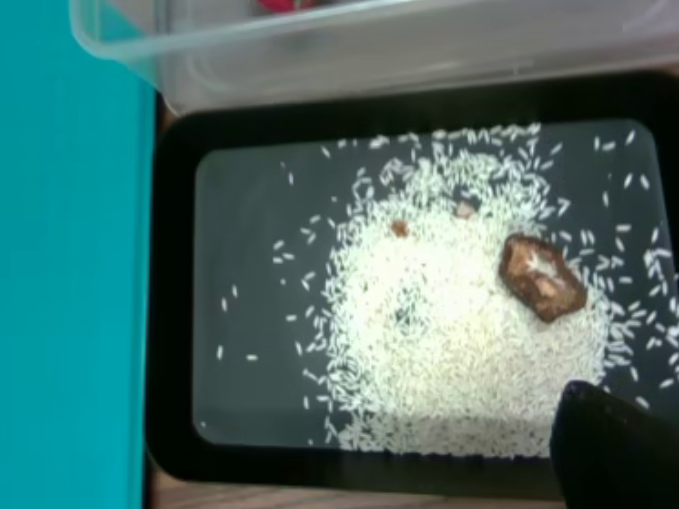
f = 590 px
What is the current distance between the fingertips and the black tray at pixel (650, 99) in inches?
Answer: 11
